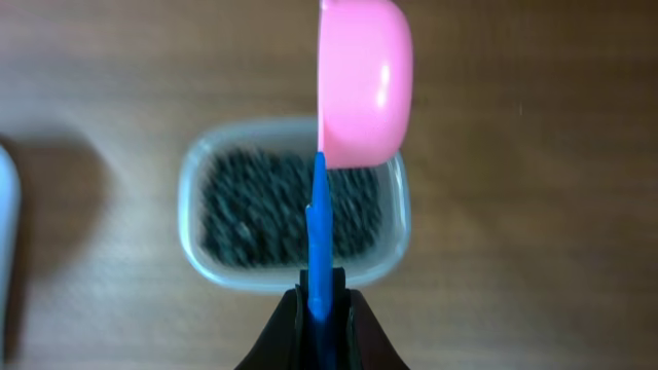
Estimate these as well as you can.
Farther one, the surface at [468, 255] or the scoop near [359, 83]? the surface at [468, 255]
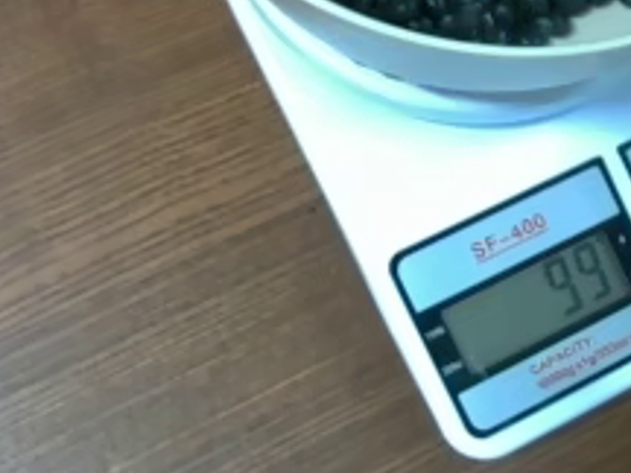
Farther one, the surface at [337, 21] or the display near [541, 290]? the display near [541, 290]
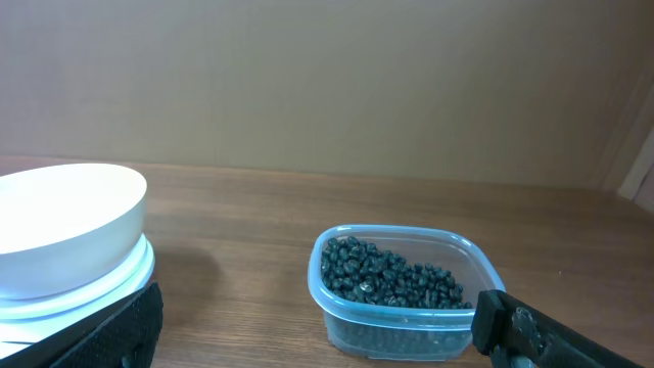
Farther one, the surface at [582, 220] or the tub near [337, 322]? the surface at [582, 220]
